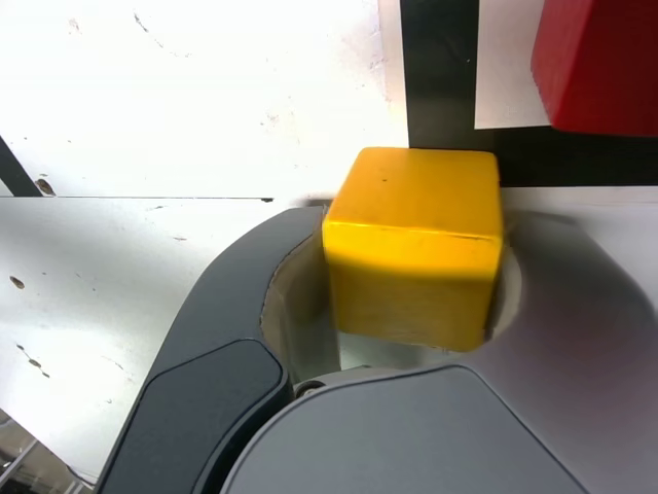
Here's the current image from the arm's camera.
Prompt: If a pointer landed on the yellow cube located at (x=412, y=226) when it was meant for the black strip located at (x=538, y=156), which direction would correct it, left or right?
Response: right

Prompt: Put a dot at the midpoint of the black strip located at (x=538, y=156) and the yellow cube located at (x=412, y=226): is the black strip located at (x=538, y=156) to the dot's left or right?
Response: right

